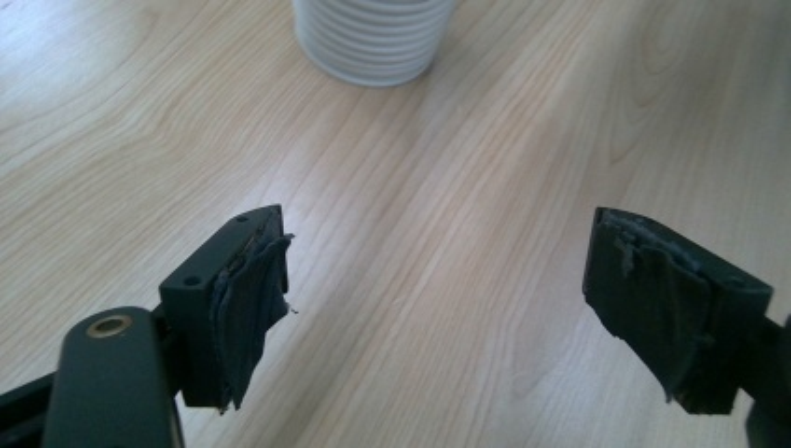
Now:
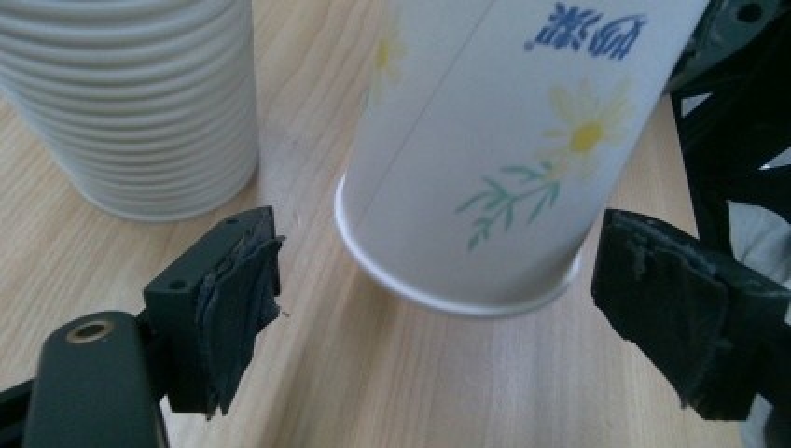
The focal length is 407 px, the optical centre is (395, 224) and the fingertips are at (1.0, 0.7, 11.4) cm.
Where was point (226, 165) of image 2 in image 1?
[414, 47]
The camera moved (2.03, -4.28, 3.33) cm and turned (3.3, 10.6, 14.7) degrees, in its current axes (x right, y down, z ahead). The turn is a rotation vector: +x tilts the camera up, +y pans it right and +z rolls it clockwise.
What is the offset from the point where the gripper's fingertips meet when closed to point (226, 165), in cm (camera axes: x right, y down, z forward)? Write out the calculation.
Same point in image 1: (414, 47)
Lens distortion: small
Corrected for the turn = (414, 47) rotated by (-3.3, -10.6, -14.7) degrees = (297, 82)
Shift in y = 82 − 165 = -83 px
Pixels from centre = 82 − 224 = -142 px
Depth = (focal length × move down − pixels from centre × move ahead) ÷ shift = (407 × (-4.28) − (-142) × 3.33) ÷ (-83) = (-1741.96 − (-472.86)) ÷ (-83) = -1269.1 ÷ (-83) = 15.3 cm
Right of the camera = (x − centre x) × depth ÷ focal length = (226 − 395) × 15.3 ÷ 407 = -6.4 cm
Down from the camera = (y − centre y) × depth ÷ focal length = (165 − 224) × 15.3 ÷ 407 = -2.2 cm
Offset = (right, down, depth) − fingertips = (-6.4, -2.2, 15.3) − (1.0, 0.7, 11.4) = (-7.4, -2.9, 3.9) cm
Would the fingertips close on that exact spot? no
